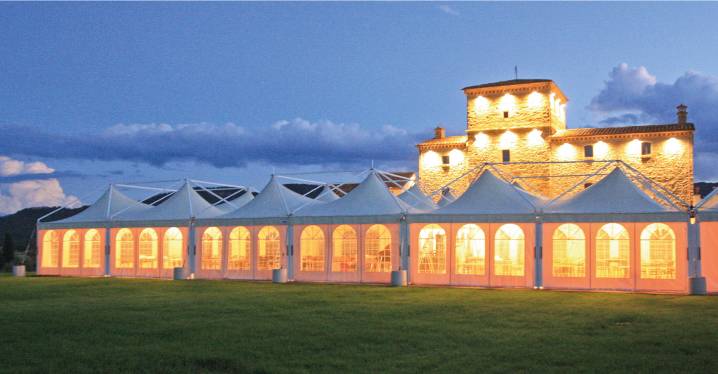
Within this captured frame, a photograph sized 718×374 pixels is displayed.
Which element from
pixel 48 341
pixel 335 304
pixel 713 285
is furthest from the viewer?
pixel 713 285

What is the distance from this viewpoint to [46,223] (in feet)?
75.5

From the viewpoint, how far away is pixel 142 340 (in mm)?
8703

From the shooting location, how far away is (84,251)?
22562 mm

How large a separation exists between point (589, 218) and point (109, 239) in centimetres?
1618

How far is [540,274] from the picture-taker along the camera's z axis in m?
16.1

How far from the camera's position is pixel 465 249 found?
17.3m

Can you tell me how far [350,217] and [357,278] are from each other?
183 centimetres

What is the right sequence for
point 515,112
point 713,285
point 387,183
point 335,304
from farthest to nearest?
point 387,183, point 515,112, point 713,285, point 335,304

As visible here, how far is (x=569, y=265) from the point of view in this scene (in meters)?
16.0

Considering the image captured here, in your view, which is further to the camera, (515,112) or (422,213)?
(515,112)

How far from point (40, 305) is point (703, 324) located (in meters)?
13.0

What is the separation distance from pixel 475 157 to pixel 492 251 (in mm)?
20792

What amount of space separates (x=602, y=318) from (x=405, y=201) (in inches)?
458

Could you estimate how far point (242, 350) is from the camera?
793 cm

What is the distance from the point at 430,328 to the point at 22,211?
267ft

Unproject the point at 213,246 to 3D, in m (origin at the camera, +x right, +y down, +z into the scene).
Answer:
(-5.04, 2.05, 21.03)

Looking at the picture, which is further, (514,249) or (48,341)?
(514,249)

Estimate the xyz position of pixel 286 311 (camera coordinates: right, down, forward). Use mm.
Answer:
(-1401, 2419, 11820)

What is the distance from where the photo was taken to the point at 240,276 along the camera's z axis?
19812mm

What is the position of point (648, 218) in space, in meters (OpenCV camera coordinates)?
(7.29, 0.80, 15.30)

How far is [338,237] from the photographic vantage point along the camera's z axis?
18500mm

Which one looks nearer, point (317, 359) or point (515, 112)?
point (317, 359)
